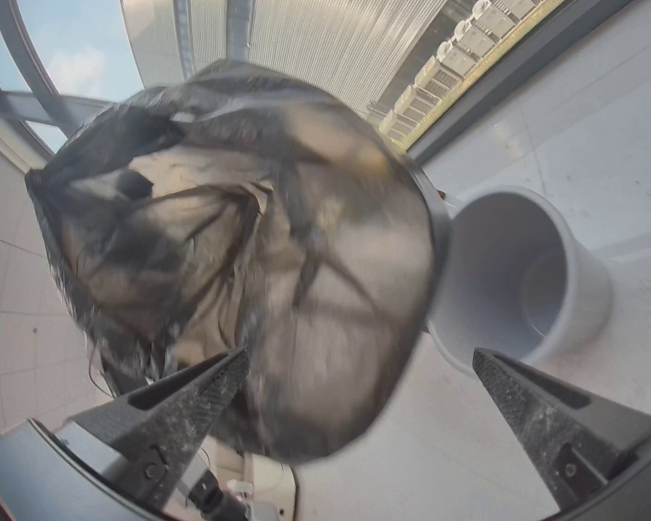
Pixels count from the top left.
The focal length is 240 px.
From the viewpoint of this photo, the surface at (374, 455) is 724 mm away.
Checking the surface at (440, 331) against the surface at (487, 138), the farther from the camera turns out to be the surface at (487, 138).
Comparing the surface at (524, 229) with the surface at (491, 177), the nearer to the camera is the surface at (524, 229).
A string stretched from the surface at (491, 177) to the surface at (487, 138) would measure 132 mm.
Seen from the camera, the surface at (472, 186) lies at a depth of 558 mm.
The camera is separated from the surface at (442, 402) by 519 mm.
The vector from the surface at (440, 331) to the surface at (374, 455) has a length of 742 mm.
